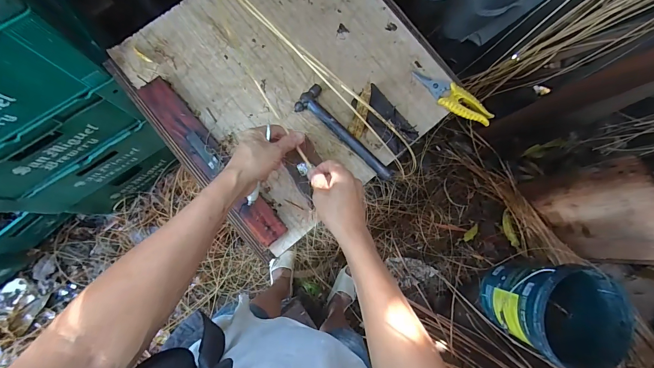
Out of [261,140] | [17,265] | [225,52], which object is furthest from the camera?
[17,265]

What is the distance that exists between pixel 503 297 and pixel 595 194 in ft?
1.641

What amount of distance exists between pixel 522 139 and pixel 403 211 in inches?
23.51

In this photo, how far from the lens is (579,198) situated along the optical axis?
114.7 centimetres

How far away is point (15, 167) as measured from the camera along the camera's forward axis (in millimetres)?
687

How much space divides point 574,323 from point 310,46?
119.5cm

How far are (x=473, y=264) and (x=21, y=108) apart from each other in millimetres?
1481

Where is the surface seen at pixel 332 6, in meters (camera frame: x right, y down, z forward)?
(0.010, -0.342, 0.595)

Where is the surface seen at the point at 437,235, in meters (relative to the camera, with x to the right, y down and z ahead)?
(0.472, 0.218, 1.313)

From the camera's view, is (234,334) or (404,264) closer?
(234,334)

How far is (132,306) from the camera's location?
277mm

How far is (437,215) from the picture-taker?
1306mm

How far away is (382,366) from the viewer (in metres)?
0.333

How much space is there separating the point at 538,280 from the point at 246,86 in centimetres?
98.1

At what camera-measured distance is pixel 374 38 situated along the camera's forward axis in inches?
23.43

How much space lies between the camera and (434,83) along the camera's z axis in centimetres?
58.5

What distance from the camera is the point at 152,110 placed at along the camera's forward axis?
53.7cm

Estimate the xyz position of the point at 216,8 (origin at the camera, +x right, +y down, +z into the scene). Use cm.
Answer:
(-20.6, -32.8, 57.7)

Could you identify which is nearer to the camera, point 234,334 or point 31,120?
point 234,334

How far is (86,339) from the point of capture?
0.803 feet

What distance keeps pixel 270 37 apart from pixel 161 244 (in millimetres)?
432

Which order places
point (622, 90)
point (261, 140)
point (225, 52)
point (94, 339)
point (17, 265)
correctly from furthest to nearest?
point (17, 265) > point (622, 90) > point (225, 52) > point (261, 140) > point (94, 339)
